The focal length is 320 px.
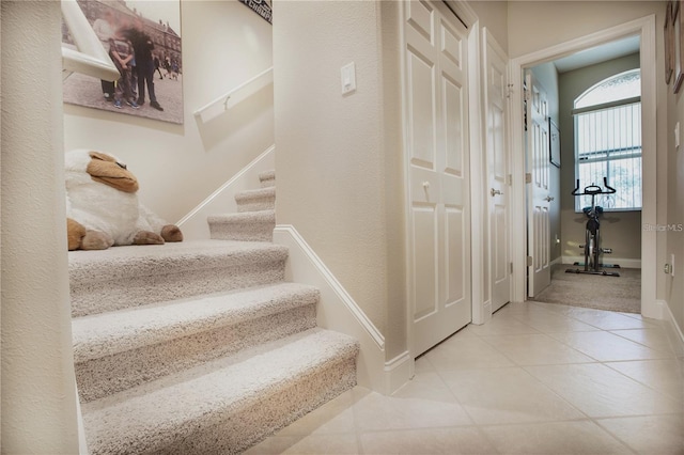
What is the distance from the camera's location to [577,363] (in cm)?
151

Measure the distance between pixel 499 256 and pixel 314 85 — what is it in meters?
1.89

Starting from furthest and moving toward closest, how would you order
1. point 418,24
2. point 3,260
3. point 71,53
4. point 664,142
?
1. point 664,142
2. point 418,24
3. point 71,53
4. point 3,260

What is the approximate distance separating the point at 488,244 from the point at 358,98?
144 cm

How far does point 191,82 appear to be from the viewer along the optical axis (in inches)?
91.5

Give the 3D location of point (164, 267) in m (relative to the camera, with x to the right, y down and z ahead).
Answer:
(-0.69, 0.15, 1.25)

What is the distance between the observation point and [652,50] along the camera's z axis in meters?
2.19

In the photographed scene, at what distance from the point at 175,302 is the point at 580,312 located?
2664 mm

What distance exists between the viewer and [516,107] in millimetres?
2711

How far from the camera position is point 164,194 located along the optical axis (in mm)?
2176

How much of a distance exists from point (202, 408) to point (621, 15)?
343 cm

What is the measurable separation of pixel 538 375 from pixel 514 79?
2405 mm

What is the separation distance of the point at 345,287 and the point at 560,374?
1009mm

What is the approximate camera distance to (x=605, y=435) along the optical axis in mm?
1003

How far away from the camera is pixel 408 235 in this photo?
1.40 meters

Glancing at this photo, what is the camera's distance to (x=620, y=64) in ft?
15.4

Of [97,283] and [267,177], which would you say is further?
[267,177]

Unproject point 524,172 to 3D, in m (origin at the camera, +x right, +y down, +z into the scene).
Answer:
(1.53, -0.46, 2.73)

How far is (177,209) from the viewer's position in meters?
2.24

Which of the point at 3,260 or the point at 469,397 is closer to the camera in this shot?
the point at 3,260

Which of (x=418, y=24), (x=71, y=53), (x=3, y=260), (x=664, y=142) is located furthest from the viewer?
(x=664, y=142)

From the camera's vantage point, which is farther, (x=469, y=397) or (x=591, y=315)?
(x=591, y=315)

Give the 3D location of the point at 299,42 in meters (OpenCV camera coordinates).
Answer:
(-0.21, -0.92, 1.61)
